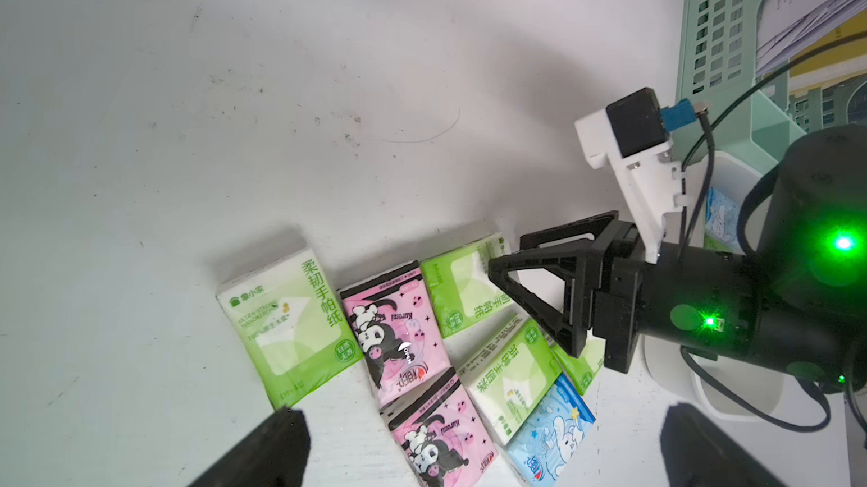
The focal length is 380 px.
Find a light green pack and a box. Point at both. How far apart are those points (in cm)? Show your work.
Light green pack: at (282, 308), depth ≈ 21.5 cm
Box: at (511, 372), depth ≈ 28.1 cm
Gap across the image ≈ 14.7 cm
Depth gap = 28.1 - 21.5 = 6.6 cm
Total distance = sqrt(gap across the image^2 + depth gap^2) = sqrt(14.7^2 + 6.6^2) = 16.1 cm
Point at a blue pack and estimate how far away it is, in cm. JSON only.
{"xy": [556, 428], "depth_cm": 29.5}
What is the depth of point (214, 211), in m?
0.229
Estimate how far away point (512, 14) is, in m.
0.365
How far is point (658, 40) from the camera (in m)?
0.480
